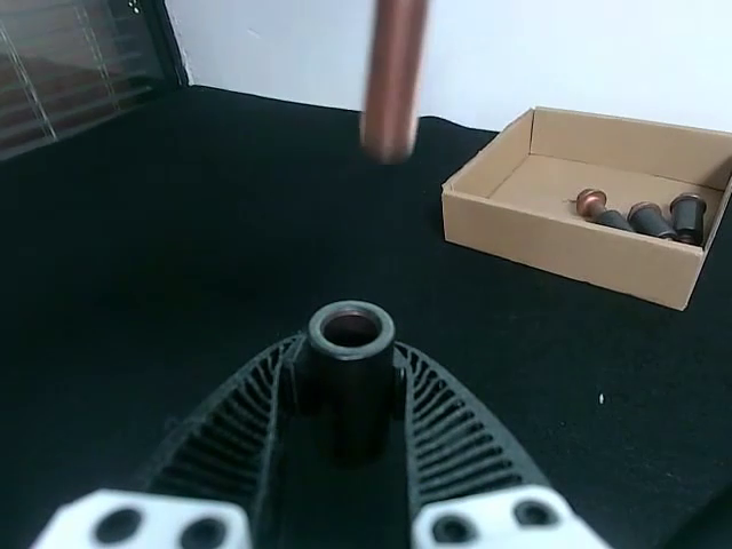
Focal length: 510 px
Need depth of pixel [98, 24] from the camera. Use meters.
approx. 0.608 meters

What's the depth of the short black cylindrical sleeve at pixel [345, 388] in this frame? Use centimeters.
approx. 11.4 centimeters

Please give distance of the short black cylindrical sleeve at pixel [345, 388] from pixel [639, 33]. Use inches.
approx. 15.3 inches

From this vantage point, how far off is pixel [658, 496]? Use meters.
approx. 0.208 meters

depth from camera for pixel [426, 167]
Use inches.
approx. 17.6 inches

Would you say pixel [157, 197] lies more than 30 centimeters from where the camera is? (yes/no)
yes

